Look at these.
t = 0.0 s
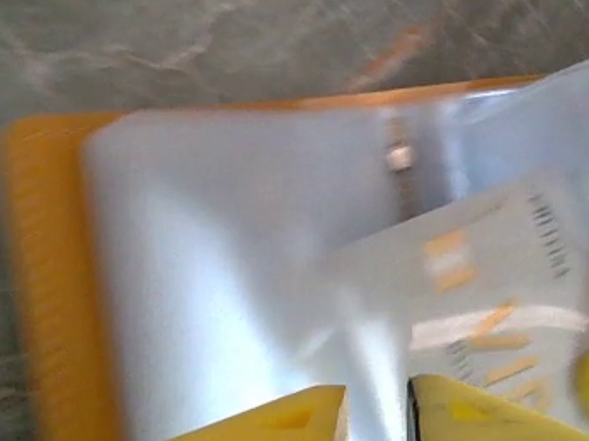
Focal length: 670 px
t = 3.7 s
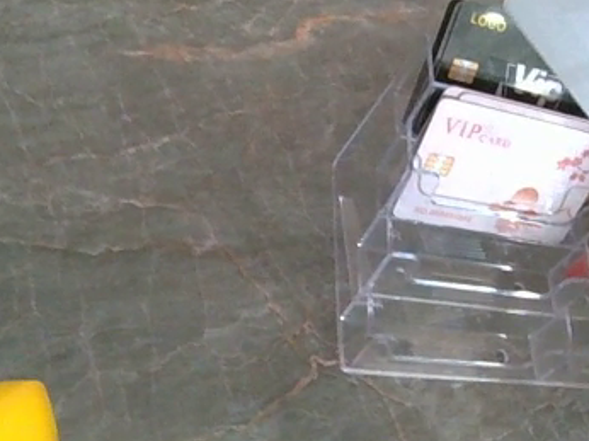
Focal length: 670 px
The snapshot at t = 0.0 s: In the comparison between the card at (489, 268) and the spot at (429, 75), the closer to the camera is the card at (489, 268).
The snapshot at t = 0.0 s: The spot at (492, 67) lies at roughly 0.171 meters from the camera.
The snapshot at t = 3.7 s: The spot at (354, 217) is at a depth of 0.317 meters.
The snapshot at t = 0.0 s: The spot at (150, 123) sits 0.118 meters from the camera.
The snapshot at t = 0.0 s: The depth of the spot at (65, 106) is 0.127 meters.
